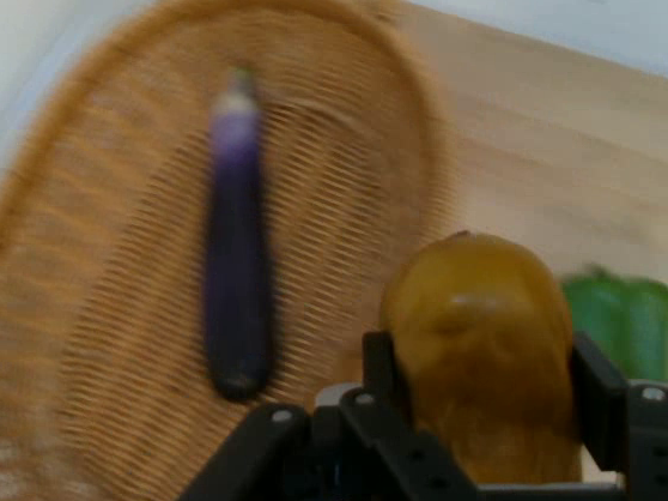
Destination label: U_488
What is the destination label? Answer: U_488
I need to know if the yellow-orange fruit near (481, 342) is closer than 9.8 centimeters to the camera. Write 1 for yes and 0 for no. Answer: 0
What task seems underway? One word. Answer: Sorting
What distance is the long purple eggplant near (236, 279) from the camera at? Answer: 40.7 centimeters
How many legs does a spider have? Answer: Eight legs
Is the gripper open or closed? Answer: The gripper is partly open, with its jaws around a yellow-orange object.
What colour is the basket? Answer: The basket is golden brown.
